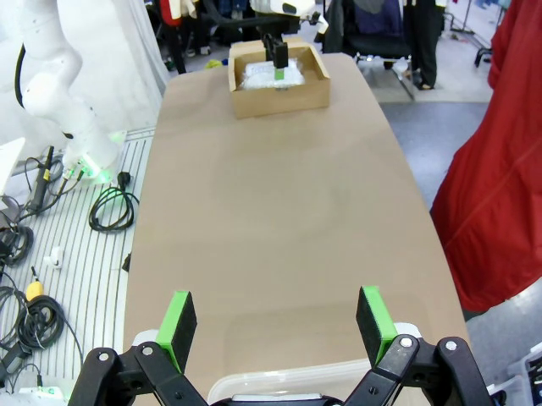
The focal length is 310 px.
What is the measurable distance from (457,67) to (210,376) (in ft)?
11.018

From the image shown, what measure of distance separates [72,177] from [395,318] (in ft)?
3.140

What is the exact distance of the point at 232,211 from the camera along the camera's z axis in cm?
60.7

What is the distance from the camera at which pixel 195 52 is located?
2649 mm

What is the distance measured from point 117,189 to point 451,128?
2.255 m

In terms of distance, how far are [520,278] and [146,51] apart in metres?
2.269

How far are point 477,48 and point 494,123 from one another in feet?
11.789

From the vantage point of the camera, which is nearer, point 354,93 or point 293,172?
point 293,172

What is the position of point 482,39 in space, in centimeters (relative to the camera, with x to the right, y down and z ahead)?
(277.2, -224.5, 293.2)

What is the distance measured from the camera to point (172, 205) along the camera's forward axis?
2.068ft

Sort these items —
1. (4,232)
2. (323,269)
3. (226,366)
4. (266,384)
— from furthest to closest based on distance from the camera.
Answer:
(4,232)
(323,269)
(226,366)
(266,384)

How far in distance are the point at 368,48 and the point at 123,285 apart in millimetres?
2290

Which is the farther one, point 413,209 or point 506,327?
point 506,327

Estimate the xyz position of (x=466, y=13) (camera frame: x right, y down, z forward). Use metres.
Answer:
(2.744, -2.776, 3.083)

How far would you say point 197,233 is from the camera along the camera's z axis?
1.923 feet

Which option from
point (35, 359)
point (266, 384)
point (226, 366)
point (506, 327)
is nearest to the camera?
point (266, 384)

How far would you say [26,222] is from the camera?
819mm

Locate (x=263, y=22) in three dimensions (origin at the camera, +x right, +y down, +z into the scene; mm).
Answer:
(-16, -382, 551)

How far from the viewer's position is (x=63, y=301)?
0.662m

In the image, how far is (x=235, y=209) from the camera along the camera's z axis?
609 millimetres

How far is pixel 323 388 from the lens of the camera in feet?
1.345

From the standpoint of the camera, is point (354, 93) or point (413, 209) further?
point (354, 93)

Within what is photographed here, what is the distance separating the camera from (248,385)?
34.5cm
